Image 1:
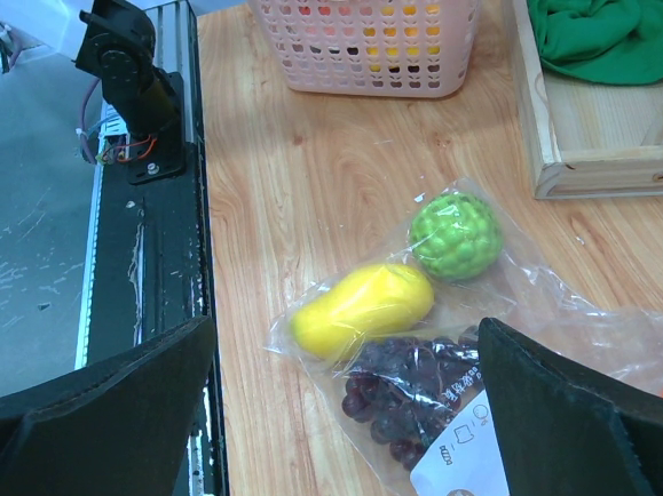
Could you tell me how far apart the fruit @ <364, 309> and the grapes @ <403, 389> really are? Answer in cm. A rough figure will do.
7 centimeters
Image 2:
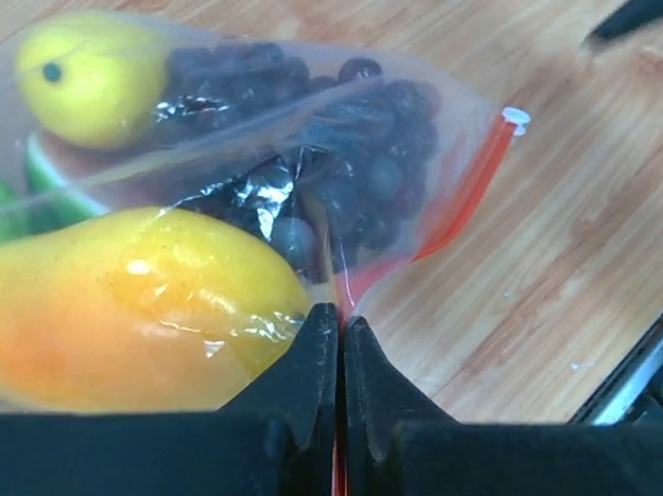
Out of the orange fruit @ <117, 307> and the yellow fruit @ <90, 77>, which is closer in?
The orange fruit
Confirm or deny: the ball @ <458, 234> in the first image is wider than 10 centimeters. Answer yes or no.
No
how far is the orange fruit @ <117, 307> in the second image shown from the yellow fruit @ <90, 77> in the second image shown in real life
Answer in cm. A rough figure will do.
12 centimeters
